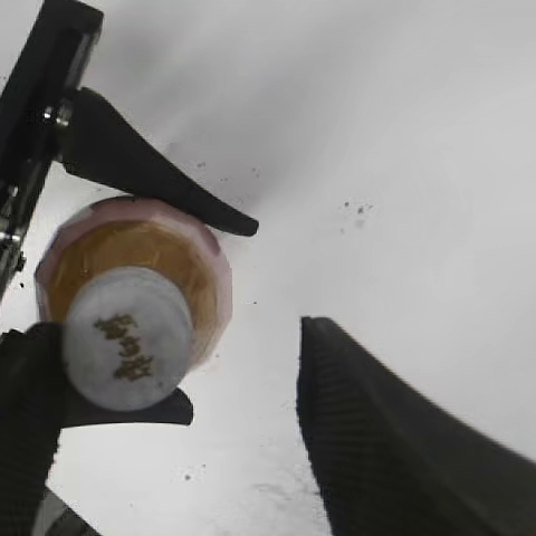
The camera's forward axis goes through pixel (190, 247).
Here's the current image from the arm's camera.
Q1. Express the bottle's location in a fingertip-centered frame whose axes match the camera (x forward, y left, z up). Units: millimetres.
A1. [-4, 11, 19]

